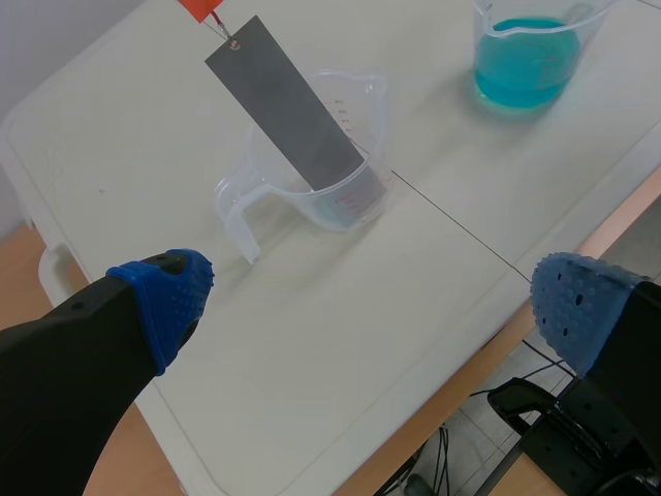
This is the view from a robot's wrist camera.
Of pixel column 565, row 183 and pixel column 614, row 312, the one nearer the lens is pixel column 614, row 312.
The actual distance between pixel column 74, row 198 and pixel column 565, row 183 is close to 17.3 inches.
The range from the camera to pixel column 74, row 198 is 15.7 inches.
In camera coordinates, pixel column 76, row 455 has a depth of 2.8 inches.
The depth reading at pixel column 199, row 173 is 14.9 inches.
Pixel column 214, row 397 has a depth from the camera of 11.7 inches.
